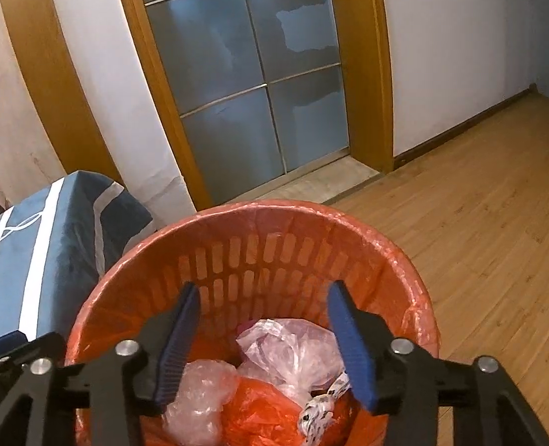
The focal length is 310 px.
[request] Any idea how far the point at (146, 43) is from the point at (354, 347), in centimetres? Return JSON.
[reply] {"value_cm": 95.5}
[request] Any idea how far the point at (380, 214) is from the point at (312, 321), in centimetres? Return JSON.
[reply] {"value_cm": 110.0}
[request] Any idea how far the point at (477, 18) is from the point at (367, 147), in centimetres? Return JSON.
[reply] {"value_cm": 130.7}
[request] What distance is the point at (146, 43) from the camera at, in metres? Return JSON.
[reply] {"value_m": 0.737}
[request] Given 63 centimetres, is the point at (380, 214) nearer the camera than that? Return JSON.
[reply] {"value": false}
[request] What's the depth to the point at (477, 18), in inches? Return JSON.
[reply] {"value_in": 53.3}
